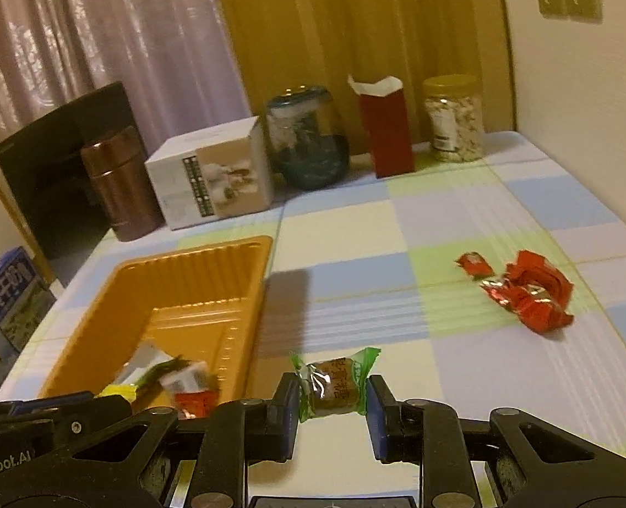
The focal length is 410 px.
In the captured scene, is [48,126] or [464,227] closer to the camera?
[464,227]

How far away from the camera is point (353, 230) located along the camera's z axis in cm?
55.6

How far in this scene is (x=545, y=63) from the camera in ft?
1.786

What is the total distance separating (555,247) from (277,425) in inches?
17.23

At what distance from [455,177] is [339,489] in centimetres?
50.7

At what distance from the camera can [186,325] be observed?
1.530 ft

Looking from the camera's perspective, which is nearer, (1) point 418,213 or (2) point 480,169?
(1) point 418,213

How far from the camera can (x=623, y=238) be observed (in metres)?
0.393

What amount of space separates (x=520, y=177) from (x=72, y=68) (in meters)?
1.711

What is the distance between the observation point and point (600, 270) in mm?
363

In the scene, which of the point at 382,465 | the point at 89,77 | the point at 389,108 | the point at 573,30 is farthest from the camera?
the point at 89,77

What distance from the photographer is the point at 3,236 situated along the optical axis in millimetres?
1277

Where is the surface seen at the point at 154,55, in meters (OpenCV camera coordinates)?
(-0.646, -0.814, 1.448)

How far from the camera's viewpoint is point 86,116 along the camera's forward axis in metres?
0.845

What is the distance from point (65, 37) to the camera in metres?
1.335

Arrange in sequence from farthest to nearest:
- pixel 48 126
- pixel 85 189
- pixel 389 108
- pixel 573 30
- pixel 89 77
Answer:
pixel 89 77
pixel 85 189
pixel 48 126
pixel 389 108
pixel 573 30

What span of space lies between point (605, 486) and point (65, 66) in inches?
76.59

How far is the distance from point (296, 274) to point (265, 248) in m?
0.066

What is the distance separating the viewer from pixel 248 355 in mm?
359

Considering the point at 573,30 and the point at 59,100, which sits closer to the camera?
the point at 573,30

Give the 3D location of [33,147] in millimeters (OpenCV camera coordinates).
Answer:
(-704, -282, 841)

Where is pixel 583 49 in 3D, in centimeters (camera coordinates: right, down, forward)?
(36.1, -29.0, 42.1)

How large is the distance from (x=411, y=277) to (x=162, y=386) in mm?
283
